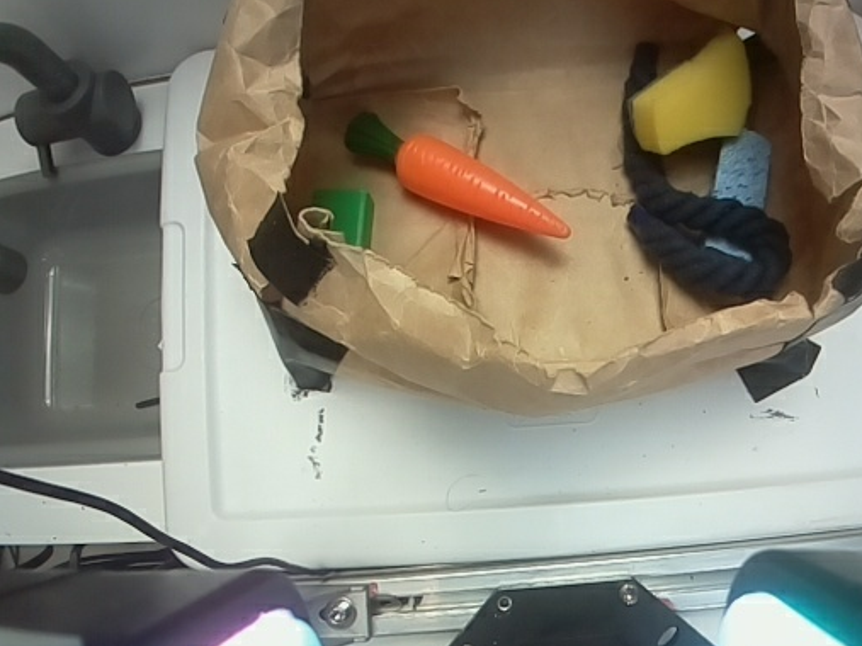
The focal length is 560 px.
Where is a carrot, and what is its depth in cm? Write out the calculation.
Pixel: (475, 181)
Edge pixels: (446, 206), (471, 156)
Size in the image = √((471 − 446)² + (206 − 156)²) = 56 px
Actual size ≈ 2.8 cm
Distance from the camera = focal length × actual size / size in the image = 560 × 2.8 / 56 = 28.0 cm
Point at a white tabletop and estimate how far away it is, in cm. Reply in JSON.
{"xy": [544, 459], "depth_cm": 29.3}
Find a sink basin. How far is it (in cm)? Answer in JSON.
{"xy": [70, 332], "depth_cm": 32.8}
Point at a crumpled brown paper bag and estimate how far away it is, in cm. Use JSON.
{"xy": [492, 356], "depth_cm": 17.1}
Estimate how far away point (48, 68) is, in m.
0.27
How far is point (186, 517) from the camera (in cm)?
29.8
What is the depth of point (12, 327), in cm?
33.1
